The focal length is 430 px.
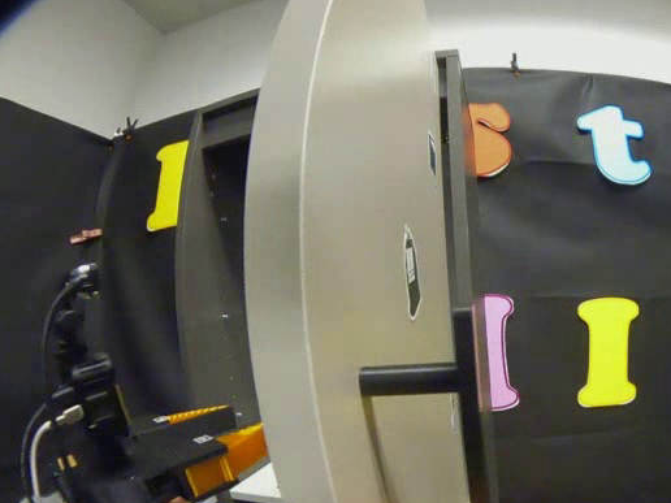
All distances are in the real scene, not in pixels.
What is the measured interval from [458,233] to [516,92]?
0.84m

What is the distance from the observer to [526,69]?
39.88 inches

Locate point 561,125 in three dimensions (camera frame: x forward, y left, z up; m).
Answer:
(0.938, -0.545, 0.404)

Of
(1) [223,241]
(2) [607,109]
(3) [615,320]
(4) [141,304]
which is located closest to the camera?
(1) [223,241]

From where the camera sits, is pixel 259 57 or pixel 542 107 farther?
pixel 259 57

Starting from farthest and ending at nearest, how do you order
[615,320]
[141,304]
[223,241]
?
1. [141,304]
2. [615,320]
3. [223,241]

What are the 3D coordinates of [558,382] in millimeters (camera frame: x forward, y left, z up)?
(802, -499, -337)

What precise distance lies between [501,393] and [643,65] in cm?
122.8

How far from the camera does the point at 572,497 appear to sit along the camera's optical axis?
2.386ft

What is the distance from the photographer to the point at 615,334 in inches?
30.88

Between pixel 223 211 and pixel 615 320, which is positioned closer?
pixel 223 211

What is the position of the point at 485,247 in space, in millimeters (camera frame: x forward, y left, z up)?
(916, -342, 15)

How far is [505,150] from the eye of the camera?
95.1 centimetres

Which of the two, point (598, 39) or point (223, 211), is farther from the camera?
point (598, 39)

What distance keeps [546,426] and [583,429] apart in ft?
0.31

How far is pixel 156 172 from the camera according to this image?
1212 millimetres

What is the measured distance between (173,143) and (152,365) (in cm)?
72.6

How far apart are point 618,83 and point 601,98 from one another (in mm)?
100

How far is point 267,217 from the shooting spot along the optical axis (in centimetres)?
9.4

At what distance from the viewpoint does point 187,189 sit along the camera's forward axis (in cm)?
56.7

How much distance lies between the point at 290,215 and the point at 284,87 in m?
0.04

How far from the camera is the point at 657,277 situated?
0.78m

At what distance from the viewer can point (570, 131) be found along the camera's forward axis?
926 millimetres
